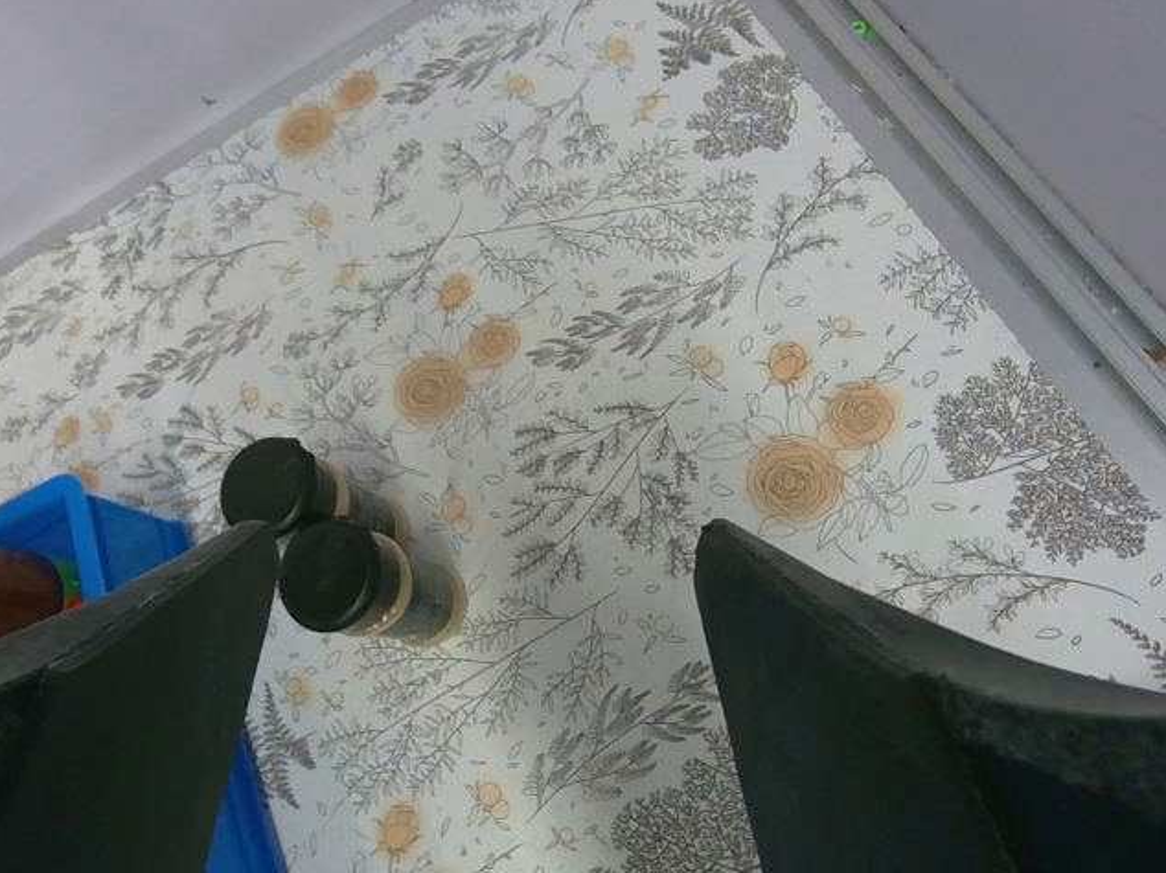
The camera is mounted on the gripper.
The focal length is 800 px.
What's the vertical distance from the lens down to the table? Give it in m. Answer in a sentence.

It's 0.361 m up.

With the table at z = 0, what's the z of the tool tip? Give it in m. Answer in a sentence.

The tips are 0.220 m up.

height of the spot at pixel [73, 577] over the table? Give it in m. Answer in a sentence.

It's 0.080 m up.

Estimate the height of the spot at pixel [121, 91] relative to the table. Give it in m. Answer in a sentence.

It's 0.043 m up.

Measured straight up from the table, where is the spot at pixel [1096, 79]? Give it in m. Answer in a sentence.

It's 0.030 m up.

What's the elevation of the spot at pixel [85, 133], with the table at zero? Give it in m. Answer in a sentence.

It's 0.032 m up.

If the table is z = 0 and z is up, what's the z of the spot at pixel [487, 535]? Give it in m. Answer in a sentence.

Its height is 0.000 m.

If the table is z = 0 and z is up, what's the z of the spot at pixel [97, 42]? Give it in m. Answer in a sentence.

It's 0.076 m up.

